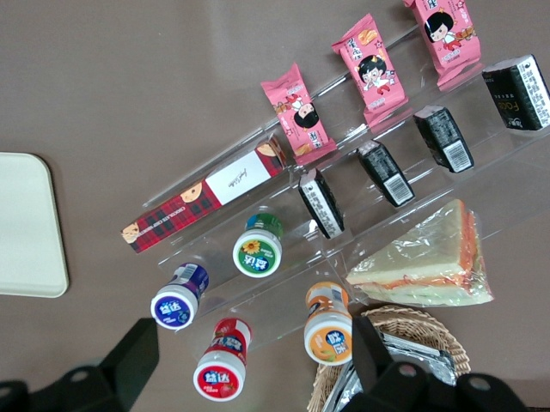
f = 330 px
Along the approach axis, how far is the red yogurt cup ahead of the jaws (centimeters)?
About 18.1 cm along the axis.
left or right for the red yogurt cup
Confirmed: left.
Left or right of the gripper: the sandwich?
Hmm, right.
